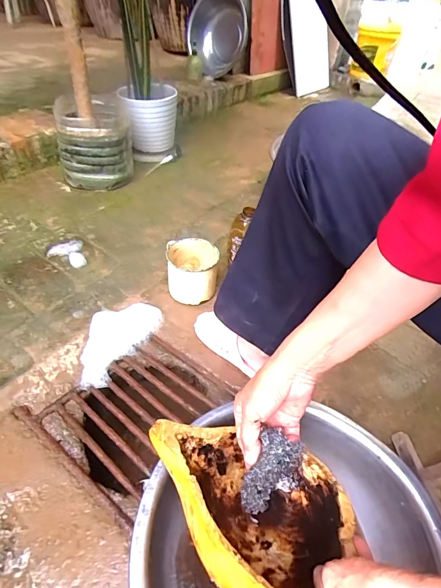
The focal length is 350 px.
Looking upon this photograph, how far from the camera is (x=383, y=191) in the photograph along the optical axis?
343 millimetres

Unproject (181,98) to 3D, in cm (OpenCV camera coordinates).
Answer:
(-16.7, -83.6, 150.9)

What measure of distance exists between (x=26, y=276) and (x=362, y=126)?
75.2cm

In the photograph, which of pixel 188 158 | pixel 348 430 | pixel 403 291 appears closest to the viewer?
pixel 403 291

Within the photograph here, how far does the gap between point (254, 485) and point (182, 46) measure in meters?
2.540

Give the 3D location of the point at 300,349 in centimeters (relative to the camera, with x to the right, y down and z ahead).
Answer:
(8.4, 5.8, 36.9)

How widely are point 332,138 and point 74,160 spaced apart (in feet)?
2.978

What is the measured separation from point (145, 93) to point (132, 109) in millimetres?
233

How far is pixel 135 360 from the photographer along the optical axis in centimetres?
68.7

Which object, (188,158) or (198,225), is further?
(188,158)

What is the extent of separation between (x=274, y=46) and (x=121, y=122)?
1424mm

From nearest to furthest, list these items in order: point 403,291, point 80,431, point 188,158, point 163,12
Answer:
point 403,291, point 80,431, point 188,158, point 163,12

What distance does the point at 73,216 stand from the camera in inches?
39.39

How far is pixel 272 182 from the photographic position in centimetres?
43.6

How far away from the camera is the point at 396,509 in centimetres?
45.2

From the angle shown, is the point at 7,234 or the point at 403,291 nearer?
the point at 403,291

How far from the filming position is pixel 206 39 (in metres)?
1.724

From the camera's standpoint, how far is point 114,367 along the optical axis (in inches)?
26.27

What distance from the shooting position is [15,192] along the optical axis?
107.9 centimetres

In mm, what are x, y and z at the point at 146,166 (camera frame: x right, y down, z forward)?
(-253, -439, 1211)

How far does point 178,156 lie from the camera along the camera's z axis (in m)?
1.330

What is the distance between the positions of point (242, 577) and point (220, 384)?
1.175 ft
